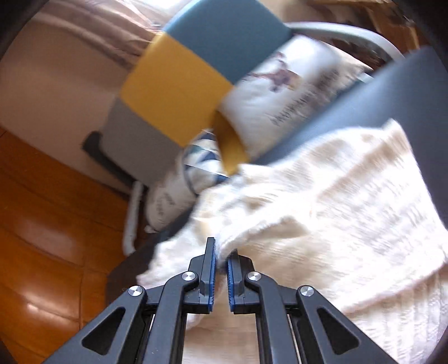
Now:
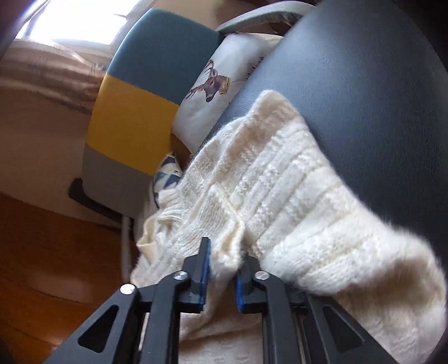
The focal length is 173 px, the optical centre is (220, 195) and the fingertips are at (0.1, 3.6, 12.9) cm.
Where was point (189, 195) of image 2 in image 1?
[295, 178]
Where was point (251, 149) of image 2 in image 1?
[382, 161]
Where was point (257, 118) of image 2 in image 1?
[390, 140]
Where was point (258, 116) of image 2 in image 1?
[391, 139]
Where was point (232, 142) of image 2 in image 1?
[370, 150]
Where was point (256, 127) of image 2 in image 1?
[389, 146]
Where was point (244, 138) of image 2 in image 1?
[379, 151]
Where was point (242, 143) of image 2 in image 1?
[376, 154]
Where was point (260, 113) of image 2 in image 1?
[392, 137]
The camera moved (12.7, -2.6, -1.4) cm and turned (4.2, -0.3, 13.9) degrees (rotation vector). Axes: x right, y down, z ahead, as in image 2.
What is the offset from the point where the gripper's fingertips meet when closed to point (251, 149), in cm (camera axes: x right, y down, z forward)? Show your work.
Same point in image 1: (382, 161)
Lens distortion: too large to triangulate
Estimated depth ≈ 12.9 cm
Right of the camera ≈ 2.4 cm
Down from the camera ≈ -3.6 cm
From the fingertips = (right, down, depth) - fingertips = (2.4, -3.6, 12.9) - (0.1, 3.6, 12.9) = (2.3, -7.2, 0.0) cm
If I closed now, would that point be between the fingertips? no
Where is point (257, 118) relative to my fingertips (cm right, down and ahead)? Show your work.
Same point in image 1: (390, 140)
Lens distortion: too large to triangulate
Estimated depth ≈ 12.2 cm
Right of the camera ≈ 2.9 cm
Down from the camera ≈ -6.0 cm
From the fingertips = (right, down, depth) - fingertips = (2.9, -6.0, 12.2) - (0.1, 3.6, 12.9) = (2.8, -9.6, -0.7) cm
If I closed now, would that point be between the fingertips? no
